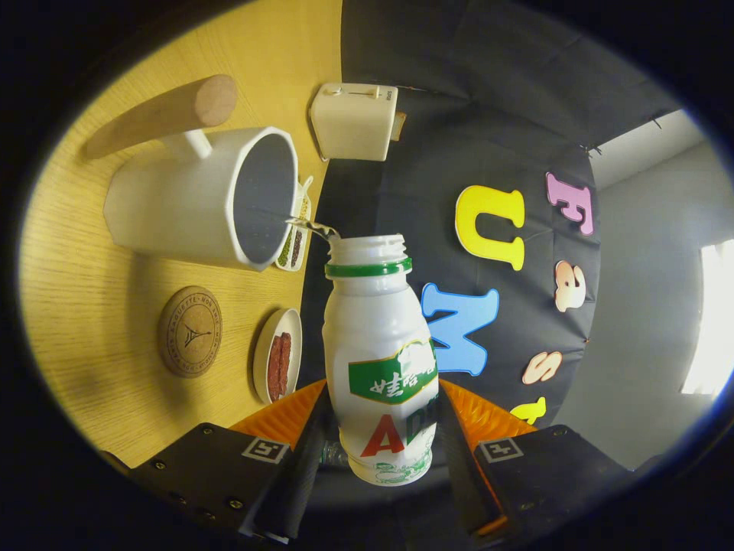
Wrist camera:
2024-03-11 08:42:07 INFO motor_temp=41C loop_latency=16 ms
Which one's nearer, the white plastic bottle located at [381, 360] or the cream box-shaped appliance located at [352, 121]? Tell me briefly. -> It's the white plastic bottle.
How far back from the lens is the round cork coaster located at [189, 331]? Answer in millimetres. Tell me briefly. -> Estimated at 169 mm.
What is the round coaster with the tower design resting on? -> The round coaster is on the light wooden table.
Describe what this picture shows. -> A gripper holds a white bottle near a white pot with a wooden handle on a wooden table, with colourful letters on a black backdrop.
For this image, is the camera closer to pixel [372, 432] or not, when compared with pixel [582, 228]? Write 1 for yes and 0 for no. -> 1
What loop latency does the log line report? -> The log line reports a loop latency of 16 ms.
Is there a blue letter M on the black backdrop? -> Yes, there is.
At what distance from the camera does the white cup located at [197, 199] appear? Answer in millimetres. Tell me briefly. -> I'd say 86 mm.
